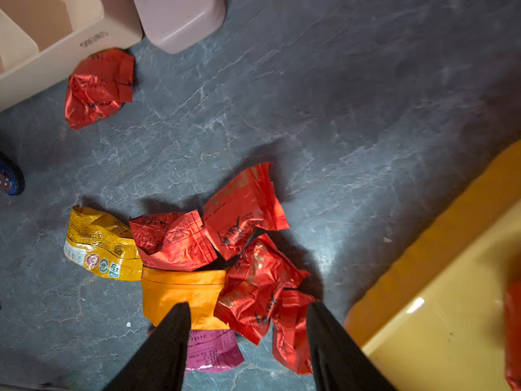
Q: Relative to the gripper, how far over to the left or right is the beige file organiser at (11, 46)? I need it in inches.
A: 9.9 in left, roughly.
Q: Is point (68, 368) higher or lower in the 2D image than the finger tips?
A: Point (68, 368) is lower in the 2D image.
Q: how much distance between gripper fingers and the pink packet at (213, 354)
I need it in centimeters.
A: Close to 16.4 cm.
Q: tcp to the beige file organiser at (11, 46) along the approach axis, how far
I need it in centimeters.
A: 20.7 cm ahead.
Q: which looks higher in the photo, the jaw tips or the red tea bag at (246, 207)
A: The red tea bag at (246, 207) is higher in the photo.
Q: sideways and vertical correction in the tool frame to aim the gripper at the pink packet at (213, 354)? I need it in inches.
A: The gripper should go 1.3 in left and 5.7 in down.
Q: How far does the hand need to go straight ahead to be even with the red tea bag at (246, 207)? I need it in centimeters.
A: I'd say 9.2 cm.
